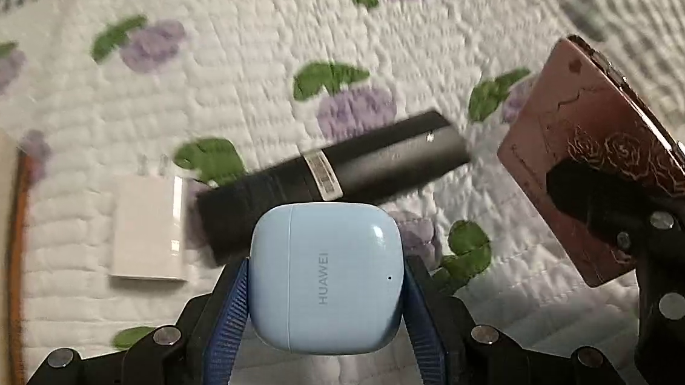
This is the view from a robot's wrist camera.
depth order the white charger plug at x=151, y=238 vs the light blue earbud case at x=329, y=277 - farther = white charger plug
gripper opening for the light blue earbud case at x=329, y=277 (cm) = 4.6
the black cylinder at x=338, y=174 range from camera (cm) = 18.8
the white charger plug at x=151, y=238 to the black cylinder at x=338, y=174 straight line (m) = 0.100
